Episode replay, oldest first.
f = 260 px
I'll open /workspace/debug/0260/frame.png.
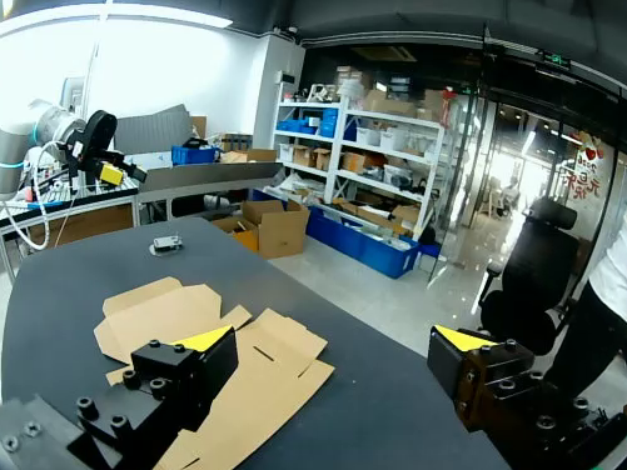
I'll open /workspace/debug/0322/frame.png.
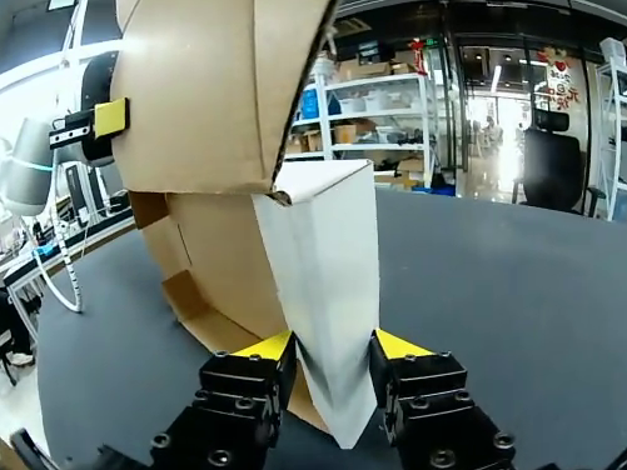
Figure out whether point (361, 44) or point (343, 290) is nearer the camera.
Depth-wise, of point (343, 290) and point (361, 44), the nearer is point (343, 290).
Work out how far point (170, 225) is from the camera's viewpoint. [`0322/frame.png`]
The depth at point (170, 225) is 23 cm.
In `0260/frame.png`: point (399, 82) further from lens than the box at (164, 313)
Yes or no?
Yes.
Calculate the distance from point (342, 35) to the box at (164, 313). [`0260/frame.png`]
The distance of point (342, 35) from the box at (164, 313) is about 391 cm.
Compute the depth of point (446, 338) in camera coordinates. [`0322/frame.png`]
From where the picture was taken, point (446, 338) is about 17 cm away.
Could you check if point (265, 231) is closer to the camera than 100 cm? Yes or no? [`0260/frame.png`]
No.
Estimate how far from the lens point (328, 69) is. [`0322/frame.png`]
The depth of point (328, 69) is 257 cm.
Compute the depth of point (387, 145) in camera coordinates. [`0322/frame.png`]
Point (387, 145) appears at a camera distance of 245 cm.
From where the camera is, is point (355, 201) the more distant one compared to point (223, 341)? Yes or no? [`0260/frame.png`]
Yes.
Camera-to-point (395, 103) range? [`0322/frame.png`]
The range from the camera to point (395, 103) is 241 cm.
